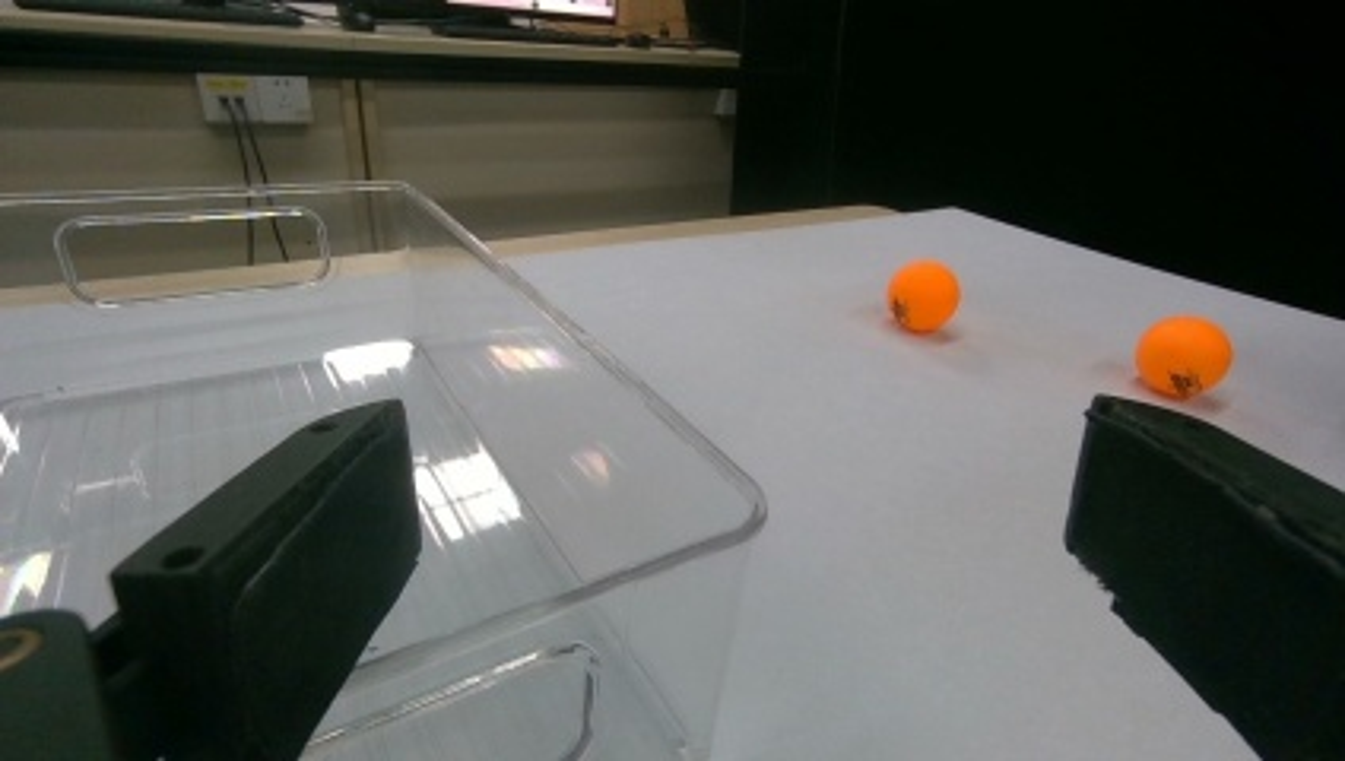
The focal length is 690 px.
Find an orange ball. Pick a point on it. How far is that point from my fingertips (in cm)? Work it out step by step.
Where the fingertips would meet: pixel (731, 426), depth ≈ 11.4 cm
Orange ball: pixel (1184, 350), depth ≈ 33.2 cm
Ahead = object depth - fingertip depth = 33.2 - 11.4 = 21.8 cm
Right of the fingertips ≈ 23.9 cm
Down from the fingertips ≈ -2.2 cm
Distance = √(ahead² + right² + down²) = √(21.8² + 23.9² + (-2.2)²) = 32.4 cm
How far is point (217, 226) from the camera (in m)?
0.285
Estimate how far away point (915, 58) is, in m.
1.251
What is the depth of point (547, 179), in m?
1.655
